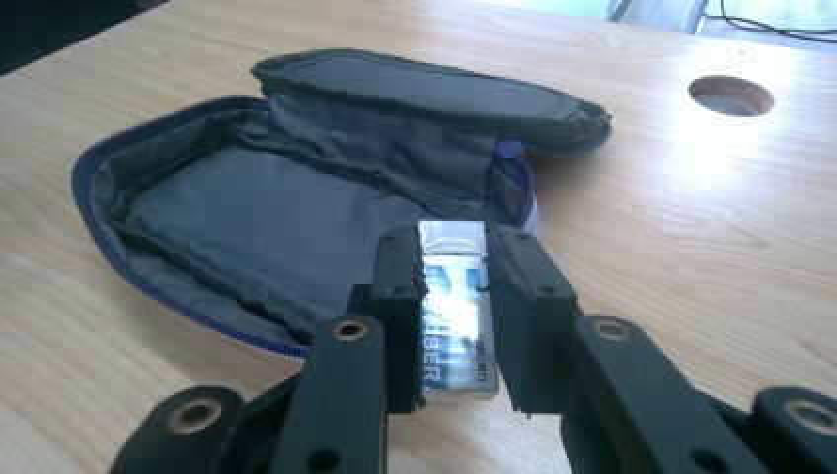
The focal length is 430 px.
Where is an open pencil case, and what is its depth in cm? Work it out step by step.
Location: (297, 208)
Edges: (133, 283), (528, 83)
Apparent size = √((528 − 133)² + (283 − 83)²) = 443 px
True size ≈ 23.2 cm
Depth = focal length × true size / apparent size = 430 × 23.2 / 443 = 22.5 cm
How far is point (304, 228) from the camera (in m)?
0.221
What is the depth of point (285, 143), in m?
0.271
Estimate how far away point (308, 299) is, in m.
0.187
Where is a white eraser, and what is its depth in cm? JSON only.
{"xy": [453, 305], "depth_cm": 9.4}
